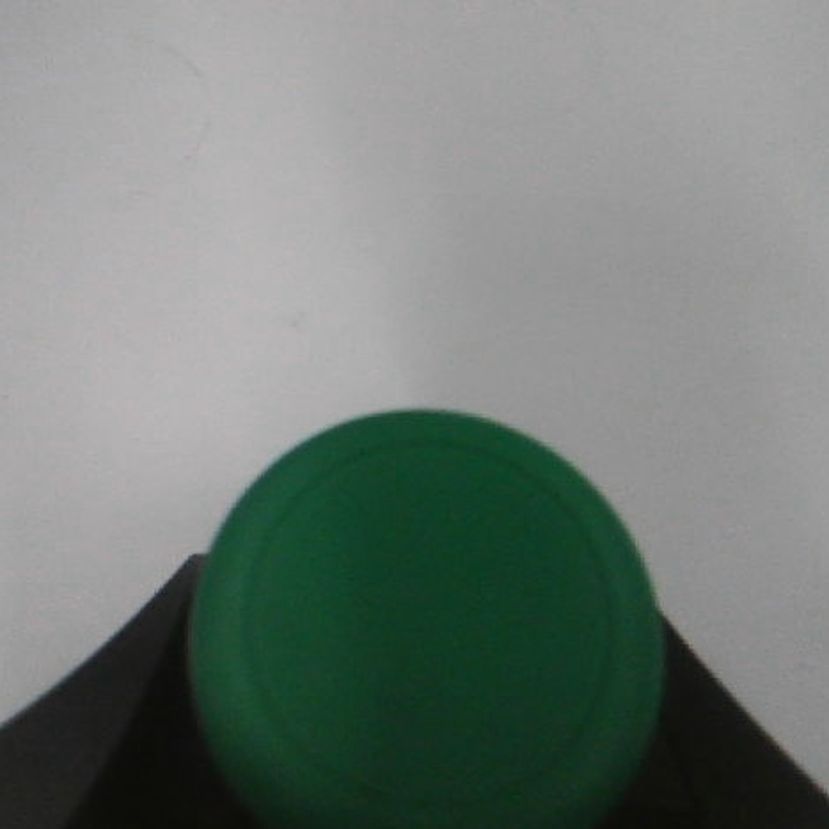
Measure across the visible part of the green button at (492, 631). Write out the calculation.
Actual size ~ 4.0 cm
Edges: (190, 631), (661, 631)
Apparent size = 661 - 190 = 471 px
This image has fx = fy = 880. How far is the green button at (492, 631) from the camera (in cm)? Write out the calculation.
Distance = focal length * actual size / apparent size = 880 * 4.0 / 471 = 7.5 cm
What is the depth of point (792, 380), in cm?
17.1
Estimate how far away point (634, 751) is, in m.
0.071
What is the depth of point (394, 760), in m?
0.069
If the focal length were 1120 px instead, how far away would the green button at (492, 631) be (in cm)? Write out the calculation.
Distance = focal length * actual size / apparent size = 1120 * 4.0 / 471 = 9.5 cm
